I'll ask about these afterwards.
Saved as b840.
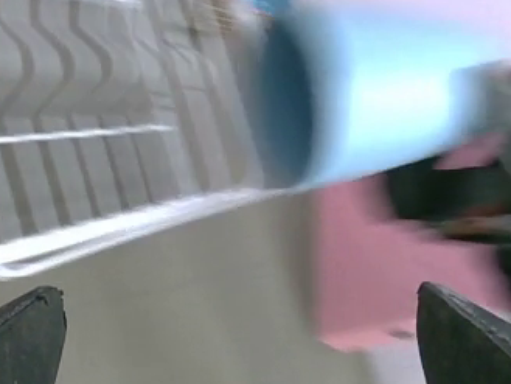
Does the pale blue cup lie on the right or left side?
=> Right
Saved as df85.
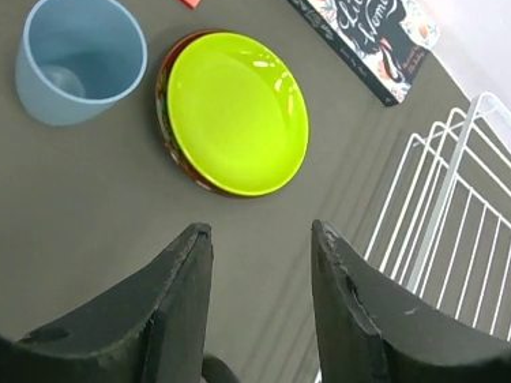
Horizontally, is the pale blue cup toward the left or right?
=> Left
